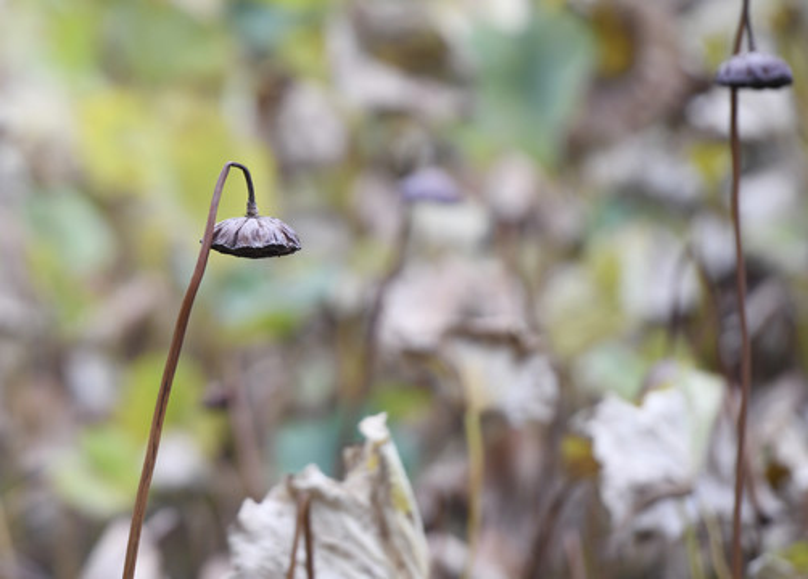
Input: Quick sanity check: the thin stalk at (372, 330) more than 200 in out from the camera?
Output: nope
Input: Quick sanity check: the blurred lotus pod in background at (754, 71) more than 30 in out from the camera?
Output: yep
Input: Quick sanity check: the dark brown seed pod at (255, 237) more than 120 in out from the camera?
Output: nope
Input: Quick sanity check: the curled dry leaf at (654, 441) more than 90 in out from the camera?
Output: nope
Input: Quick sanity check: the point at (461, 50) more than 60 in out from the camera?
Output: yep
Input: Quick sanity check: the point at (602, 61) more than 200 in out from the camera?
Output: nope
